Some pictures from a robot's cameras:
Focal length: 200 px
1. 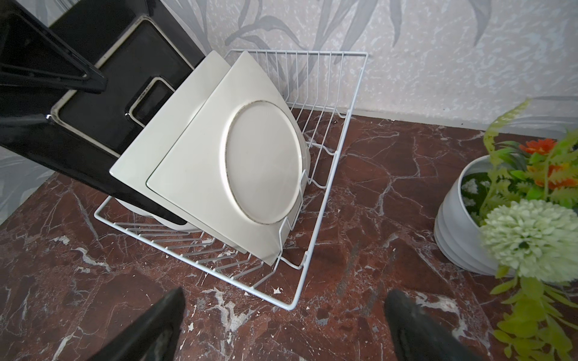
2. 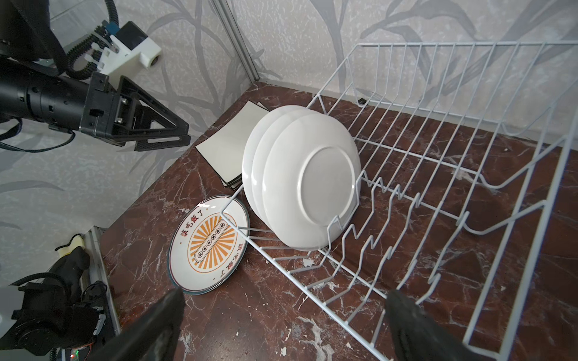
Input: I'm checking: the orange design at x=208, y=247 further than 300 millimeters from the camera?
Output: yep
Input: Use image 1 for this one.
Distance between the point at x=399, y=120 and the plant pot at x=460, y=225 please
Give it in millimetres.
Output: The point at x=399, y=120 and the plant pot at x=460, y=225 sit about 287 millimeters from each other.
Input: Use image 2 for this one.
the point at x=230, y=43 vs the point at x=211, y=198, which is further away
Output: As for the point at x=230, y=43 and the point at x=211, y=198, the farther away is the point at x=230, y=43.
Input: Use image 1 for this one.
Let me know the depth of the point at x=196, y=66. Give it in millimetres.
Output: The point at x=196, y=66 appears at a camera distance of 279 millimeters.
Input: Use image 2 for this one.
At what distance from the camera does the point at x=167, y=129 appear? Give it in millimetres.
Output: The distance from the camera to the point at x=167, y=129 comes out to 253 millimeters.
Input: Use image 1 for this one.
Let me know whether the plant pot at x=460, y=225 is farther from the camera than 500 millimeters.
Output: nope
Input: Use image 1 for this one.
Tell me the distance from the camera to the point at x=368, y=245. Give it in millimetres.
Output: The range from the camera to the point at x=368, y=245 is 335 millimeters.
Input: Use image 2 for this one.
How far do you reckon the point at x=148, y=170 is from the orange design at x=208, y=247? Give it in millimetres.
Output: The distance of the point at x=148, y=170 from the orange design at x=208, y=247 is about 423 millimeters.
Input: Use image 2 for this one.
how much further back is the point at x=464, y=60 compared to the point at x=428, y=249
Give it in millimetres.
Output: The depth offset of the point at x=464, y=60 relative to the point at x=428, y=249 is 51 millimeters.
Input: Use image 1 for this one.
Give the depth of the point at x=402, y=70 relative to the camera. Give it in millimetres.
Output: The camera is separated from the point at x=402, y=70 by 421 millimeters.
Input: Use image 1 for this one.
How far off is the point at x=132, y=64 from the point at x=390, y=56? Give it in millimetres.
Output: The real-world distance between the point at x=390, y=56 and the point at x=132, y=64 is approximately 441 millimeters.
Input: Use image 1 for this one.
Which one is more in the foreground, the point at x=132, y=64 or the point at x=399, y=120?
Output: Between the point at x=132, y=64 and the point at x=399, y=120, the one closer to the camera is the point at x=132, y=64.
